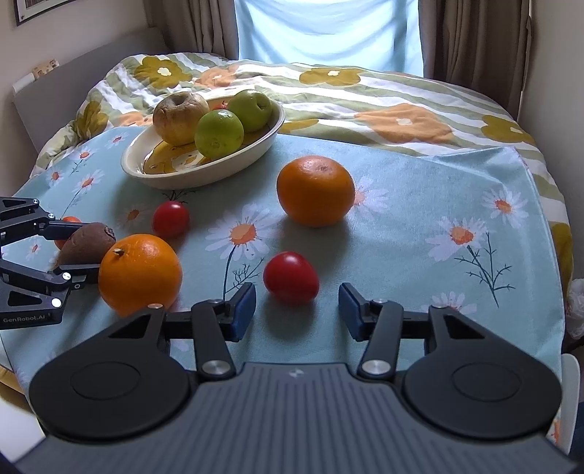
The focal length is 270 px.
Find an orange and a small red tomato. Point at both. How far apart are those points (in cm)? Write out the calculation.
Orange: pixel (315, 188), depth ≈ 18.4 cm
Small red tomato: pixel (291, 279), depth ≈ 13.7 cm
Difference in the image plane ≈ 5.5 cm
Depth difference = 18.4 - 13.7 = 4.7 cm
Total distance = sqrt(difference in the image plane^2 + depth difference^2) = sqrt(5.5^2 + 4.7^2) = 7.2 cm
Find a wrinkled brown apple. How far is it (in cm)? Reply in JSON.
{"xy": [177, 114], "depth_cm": 27.4}
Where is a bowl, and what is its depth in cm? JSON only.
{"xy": [189, 175], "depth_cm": 22.4}
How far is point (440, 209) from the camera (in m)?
0.211
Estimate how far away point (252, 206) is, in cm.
23.4
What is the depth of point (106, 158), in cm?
35.4
